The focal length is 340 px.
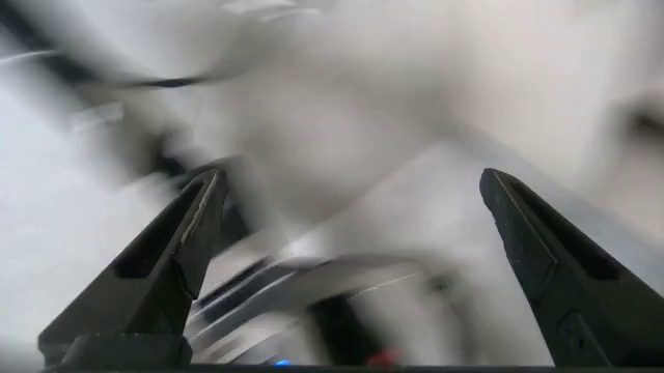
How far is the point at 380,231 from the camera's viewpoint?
0.97m

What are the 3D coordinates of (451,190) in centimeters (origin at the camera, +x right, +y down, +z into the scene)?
(33.2, 1.5, 94.0)

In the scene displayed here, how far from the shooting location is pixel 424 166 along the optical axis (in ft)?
3.36

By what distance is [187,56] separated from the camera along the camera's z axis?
2.078 feet

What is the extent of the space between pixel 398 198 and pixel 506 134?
34.9 cm

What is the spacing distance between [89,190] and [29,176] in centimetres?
9.1

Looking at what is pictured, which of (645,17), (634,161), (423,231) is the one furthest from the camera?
(423,231)

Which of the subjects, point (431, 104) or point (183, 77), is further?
point (431, 104)

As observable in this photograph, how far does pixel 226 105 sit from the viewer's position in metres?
0.72

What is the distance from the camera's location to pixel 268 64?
693mm

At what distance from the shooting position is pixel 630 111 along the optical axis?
46.1 cm

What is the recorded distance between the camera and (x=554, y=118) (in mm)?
592

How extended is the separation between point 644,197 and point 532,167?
0.20m

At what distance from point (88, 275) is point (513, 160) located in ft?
3.34

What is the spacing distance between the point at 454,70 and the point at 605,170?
362mm

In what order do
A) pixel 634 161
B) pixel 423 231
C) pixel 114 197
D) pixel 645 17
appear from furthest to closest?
1. pixel 423 231
2. pixel 114 197
3. pixel 634 161
4. pixel 645 17

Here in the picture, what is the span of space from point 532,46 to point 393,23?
30.0 cm

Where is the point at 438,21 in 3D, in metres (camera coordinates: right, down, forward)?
(0.226, -0.347, 0.718)

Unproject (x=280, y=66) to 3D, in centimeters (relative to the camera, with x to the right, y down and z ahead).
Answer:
(-10.6, -24.5, 70.6)

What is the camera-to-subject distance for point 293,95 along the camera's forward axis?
75.9 centimetres

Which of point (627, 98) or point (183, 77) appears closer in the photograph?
point (627, 98)

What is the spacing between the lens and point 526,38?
53.7 centimetres

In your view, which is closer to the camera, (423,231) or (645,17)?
(645,17)
